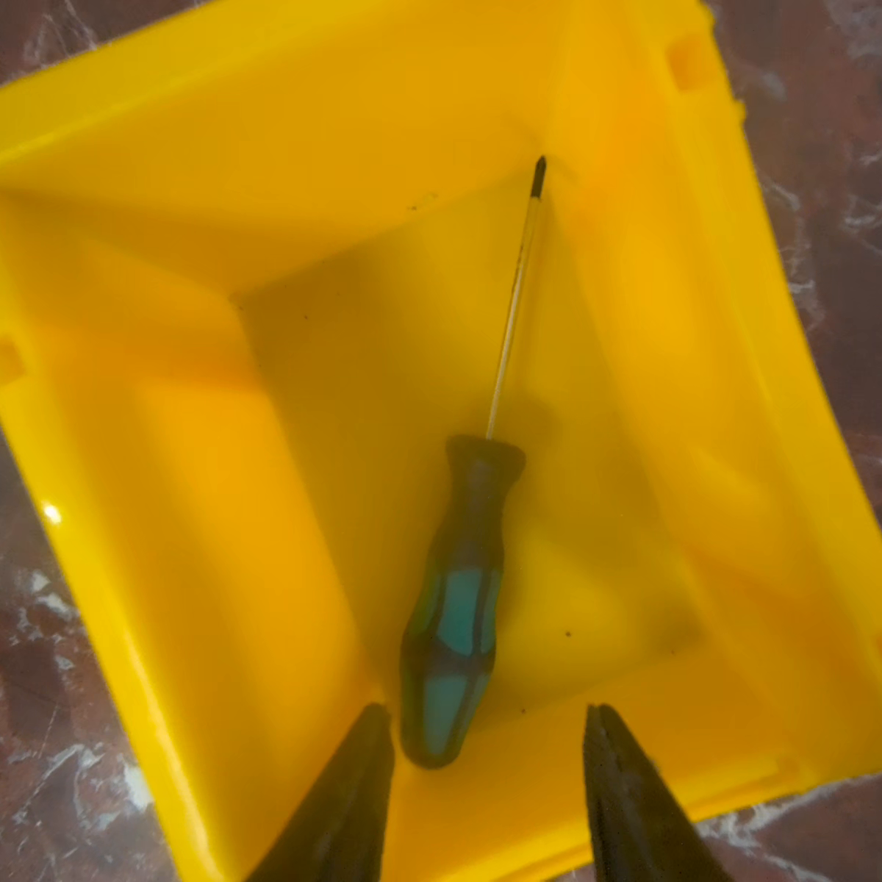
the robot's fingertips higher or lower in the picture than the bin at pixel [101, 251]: lower
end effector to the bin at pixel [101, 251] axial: 41 millimeters
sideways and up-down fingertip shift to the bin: left by 78 millimeters and up by 76 millimeters
